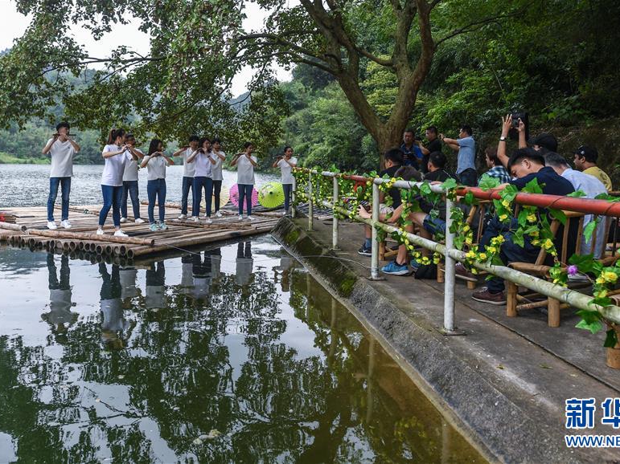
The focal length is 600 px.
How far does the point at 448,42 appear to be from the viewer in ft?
57.3

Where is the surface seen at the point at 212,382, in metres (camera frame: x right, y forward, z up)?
(-0.65, 4.03, -1.01)

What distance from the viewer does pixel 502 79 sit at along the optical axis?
50.4 feet

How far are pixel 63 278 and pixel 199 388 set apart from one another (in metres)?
4.32

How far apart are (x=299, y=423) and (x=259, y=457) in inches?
17.4

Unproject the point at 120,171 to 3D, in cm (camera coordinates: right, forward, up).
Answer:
(-306, 980, 98)

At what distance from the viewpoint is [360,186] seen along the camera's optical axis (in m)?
6.84

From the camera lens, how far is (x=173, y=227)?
11.3m

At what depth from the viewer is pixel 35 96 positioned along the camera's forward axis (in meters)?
11.2

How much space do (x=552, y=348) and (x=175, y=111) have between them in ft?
31.4

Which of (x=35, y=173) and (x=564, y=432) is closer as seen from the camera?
(x=564, y=432)

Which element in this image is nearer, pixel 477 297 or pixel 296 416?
pixel 296 416

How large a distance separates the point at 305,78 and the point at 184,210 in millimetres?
38913

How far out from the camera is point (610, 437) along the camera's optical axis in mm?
2639

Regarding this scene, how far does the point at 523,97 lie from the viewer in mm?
14113

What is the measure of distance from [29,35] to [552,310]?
32.8 feet

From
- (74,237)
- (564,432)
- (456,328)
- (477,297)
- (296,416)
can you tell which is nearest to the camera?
(564,432)

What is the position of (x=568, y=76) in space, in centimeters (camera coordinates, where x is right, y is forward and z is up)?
(584, 1340, 352)

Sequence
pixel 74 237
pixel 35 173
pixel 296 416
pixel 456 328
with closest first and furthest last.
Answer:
1. pixel 296 416
2. pixel 456 328
3. pixel 74 237
4. pixel 35 173

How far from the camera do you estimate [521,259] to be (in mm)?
4570

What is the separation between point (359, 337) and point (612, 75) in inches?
378

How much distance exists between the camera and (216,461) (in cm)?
301

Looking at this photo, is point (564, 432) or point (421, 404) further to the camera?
point (421, 404)
